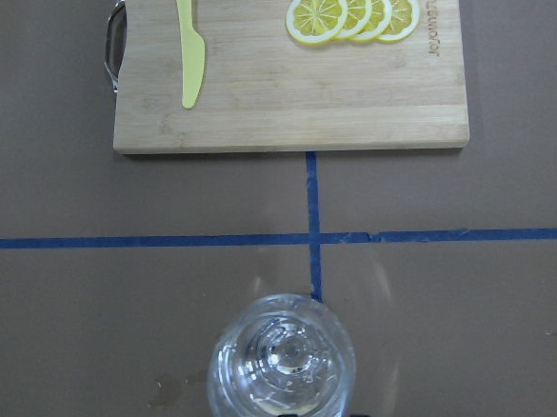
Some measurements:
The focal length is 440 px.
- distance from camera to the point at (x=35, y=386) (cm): 40.5
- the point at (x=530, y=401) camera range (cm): 36.5
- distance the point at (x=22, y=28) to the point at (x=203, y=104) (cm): 22.9
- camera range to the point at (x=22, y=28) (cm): 47.3
